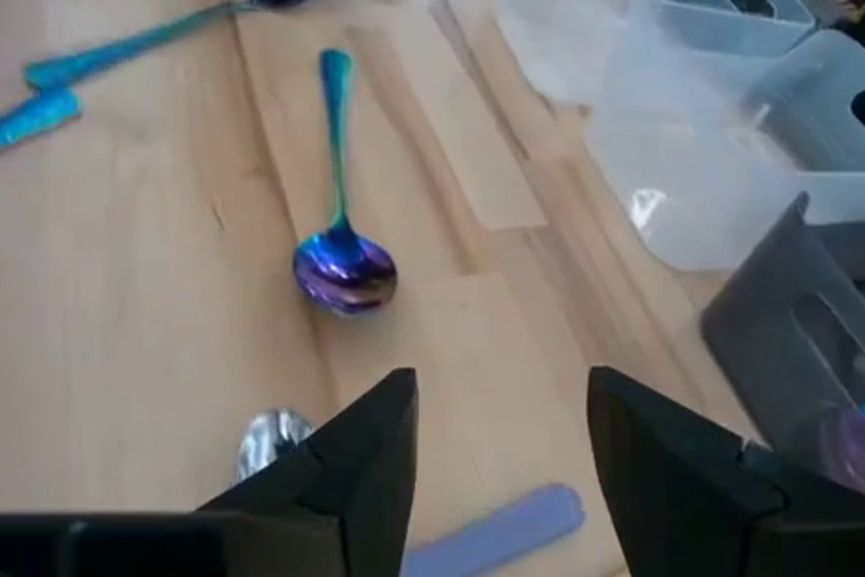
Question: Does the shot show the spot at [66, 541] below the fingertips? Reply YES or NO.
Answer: YES

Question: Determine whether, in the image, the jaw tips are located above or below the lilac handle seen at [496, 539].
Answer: above

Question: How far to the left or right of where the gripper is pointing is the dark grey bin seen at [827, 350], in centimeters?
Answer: right 14.1 centimeters

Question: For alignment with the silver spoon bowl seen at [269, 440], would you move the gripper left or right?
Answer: left

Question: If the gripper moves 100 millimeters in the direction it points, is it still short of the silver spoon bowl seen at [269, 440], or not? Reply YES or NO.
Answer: NO

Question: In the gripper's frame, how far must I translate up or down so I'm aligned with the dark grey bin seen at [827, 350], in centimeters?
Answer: down 5.4 centimeters

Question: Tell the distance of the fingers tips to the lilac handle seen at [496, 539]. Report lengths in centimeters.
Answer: around 11.9 centimeters

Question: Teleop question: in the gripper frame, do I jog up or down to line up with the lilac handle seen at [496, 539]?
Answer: down

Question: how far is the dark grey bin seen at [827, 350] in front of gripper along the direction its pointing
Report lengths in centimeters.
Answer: around 12.3 centimeters

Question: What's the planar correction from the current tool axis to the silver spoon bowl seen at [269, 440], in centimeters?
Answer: left 7.1 centimeters / down 5.9 centimeters

